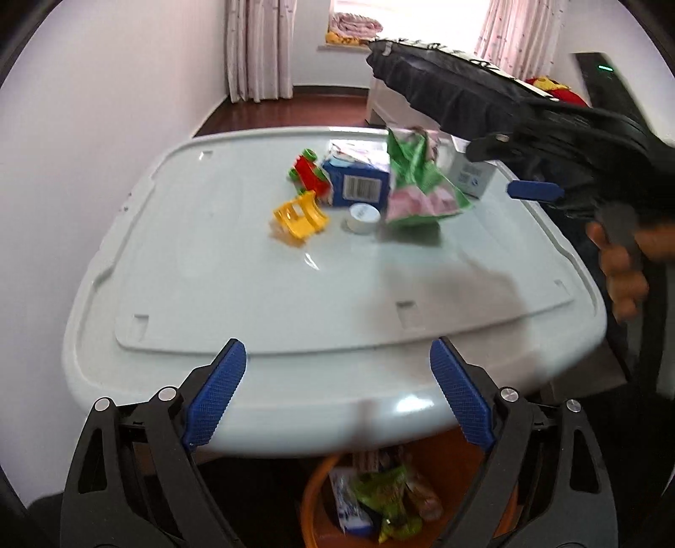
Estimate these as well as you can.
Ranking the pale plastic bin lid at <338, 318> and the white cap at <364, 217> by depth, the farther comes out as the white cap.
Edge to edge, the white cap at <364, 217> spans 3.0 cm.
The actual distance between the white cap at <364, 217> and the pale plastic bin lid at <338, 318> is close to 10.6 cm.
